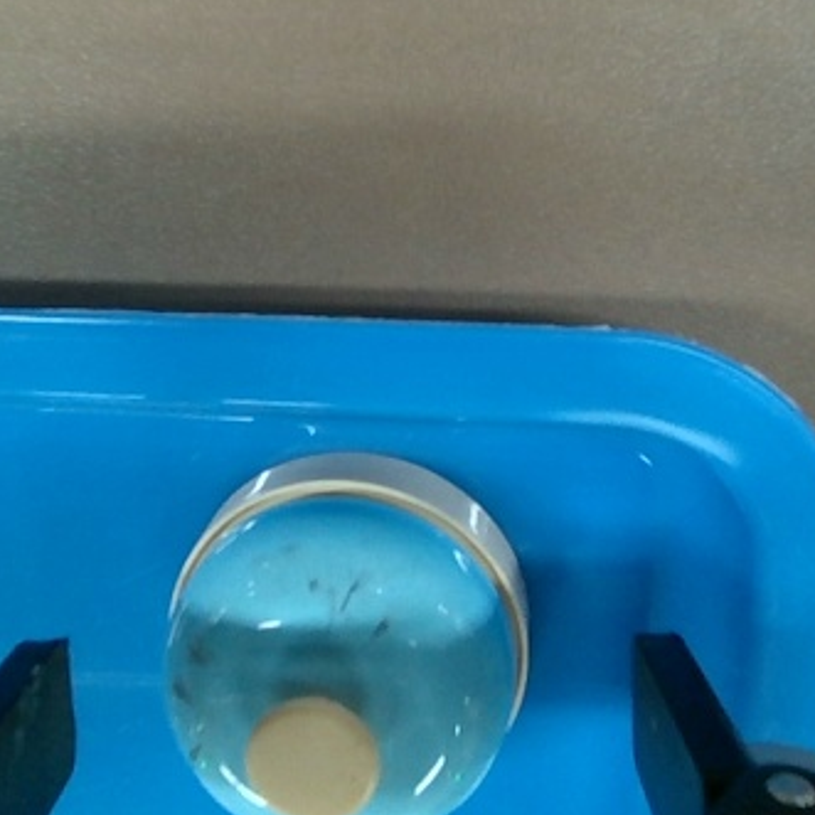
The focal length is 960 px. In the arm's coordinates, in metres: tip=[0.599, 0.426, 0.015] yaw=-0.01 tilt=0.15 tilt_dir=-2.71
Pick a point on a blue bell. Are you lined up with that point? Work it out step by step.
Blue bell: at (350, 646)
Spot straight below the gripper: (351, 653)
Gap right in the image: about 0.004 m
Gap up in the image: about 0.014 m
Image right, in the arm's axes = (cos(yaw), sin(yaw)) = (cos(-0.01), sin(-0.01)) = (1.000, -0.010)
Image up, in the arm's axes = (-sin(yaw), cos(yaw)) = (0.010, 1.000)
Move = gap right * image right + gap up * image up = 0.004 * (1.000, -0.010) + 0.014 * (0.010, 1.000) = (0.004, 0.014) m
Target = tip + move = (0.599, 0.426) + (0.004, 0.014) = (0.603, 0.440) m
Length of the move = sqrt(0.004^2 + 0.014^2) = 0.015 m
Lined up (within 0.02 m)? 0.015 < 0.02, so yes
